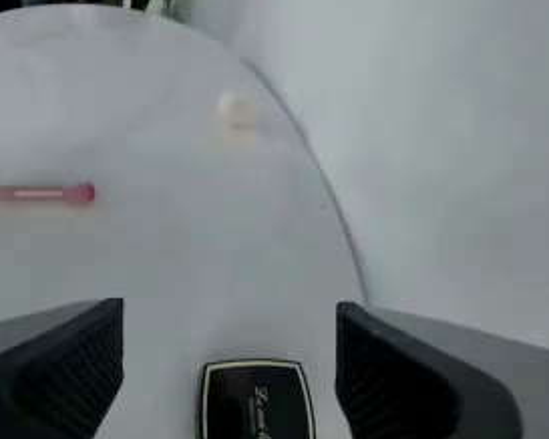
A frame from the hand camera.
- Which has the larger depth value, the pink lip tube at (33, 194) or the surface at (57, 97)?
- the surface at (57, 97)
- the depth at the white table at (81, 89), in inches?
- approx. 12.3 inches
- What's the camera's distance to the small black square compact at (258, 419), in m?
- approx. 0.163 metres
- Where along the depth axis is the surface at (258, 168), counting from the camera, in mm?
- approx. 325 millimetres
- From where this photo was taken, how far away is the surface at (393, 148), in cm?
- approx. 26.6 centimetres
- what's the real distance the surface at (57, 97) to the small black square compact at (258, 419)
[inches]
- approx. 14.8 inches
